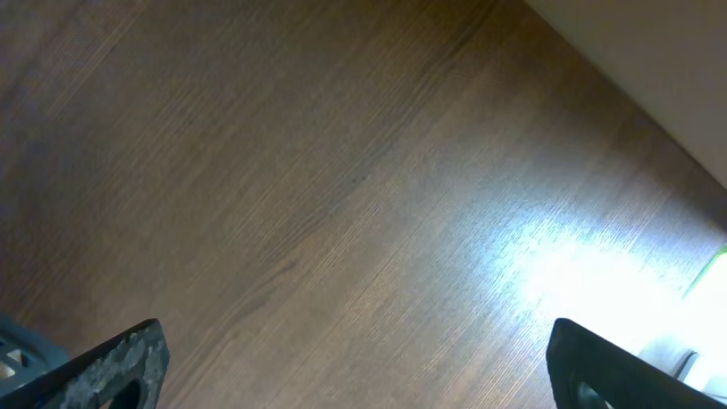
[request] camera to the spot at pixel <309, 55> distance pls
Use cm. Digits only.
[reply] 38.0
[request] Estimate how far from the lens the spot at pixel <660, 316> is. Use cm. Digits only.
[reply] 42.9
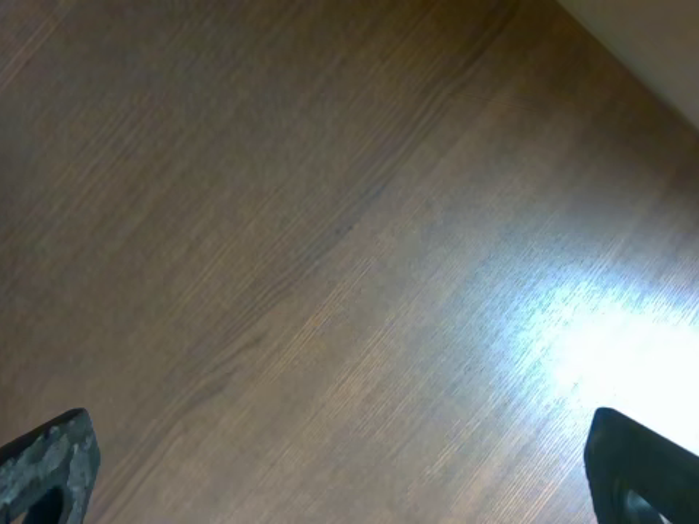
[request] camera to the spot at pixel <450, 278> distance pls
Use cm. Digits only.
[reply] 39.9
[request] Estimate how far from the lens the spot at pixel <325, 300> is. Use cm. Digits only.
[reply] 38.9
